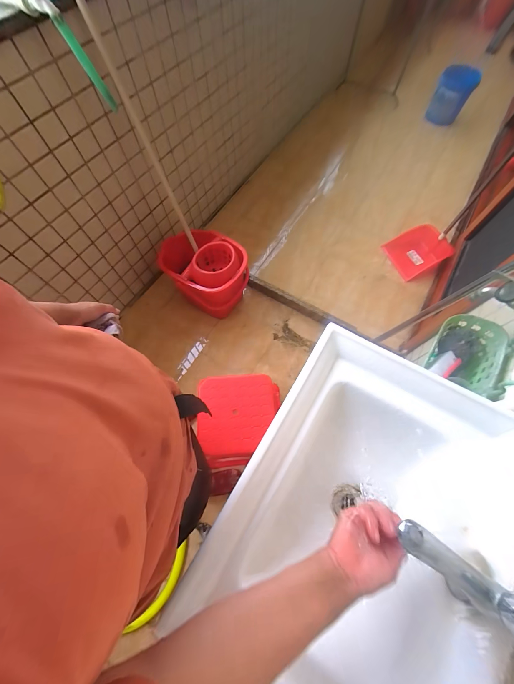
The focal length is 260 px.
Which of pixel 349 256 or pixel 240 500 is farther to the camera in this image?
pixel 349 256

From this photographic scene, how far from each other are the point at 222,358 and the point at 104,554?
47.09 inches

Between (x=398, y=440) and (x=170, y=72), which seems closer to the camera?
(x=398, y=440)

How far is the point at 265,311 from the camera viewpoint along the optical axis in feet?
4.503

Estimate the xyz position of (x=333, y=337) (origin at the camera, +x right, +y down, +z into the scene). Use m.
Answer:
(0.141, -0.009, 0.484)

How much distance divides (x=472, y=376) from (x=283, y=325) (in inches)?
32.83

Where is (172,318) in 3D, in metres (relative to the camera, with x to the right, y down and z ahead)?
(-0.438, -0.121, 1.364)

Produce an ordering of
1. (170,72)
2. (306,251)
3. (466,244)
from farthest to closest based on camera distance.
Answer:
(306,251), (466,244), (170,72)

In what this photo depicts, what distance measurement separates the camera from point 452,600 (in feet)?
1.161

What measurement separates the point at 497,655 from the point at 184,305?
1368mm

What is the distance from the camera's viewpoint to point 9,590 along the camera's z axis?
0.322ft

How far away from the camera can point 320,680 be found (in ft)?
1.099

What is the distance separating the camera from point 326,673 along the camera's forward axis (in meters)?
0.341

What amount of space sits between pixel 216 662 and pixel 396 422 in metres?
0.393

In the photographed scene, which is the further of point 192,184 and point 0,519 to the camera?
point 192,184

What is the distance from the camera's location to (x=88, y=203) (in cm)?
98.6

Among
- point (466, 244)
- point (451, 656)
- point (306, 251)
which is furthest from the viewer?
point (306, 251)

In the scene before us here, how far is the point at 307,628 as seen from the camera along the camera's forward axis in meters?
0.259

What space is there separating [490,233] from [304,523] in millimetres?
1602

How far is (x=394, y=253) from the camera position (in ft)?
4.834

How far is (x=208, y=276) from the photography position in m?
1.124

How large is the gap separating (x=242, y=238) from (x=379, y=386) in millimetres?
1503

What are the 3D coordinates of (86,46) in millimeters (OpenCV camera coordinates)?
(-498, -867, 767)
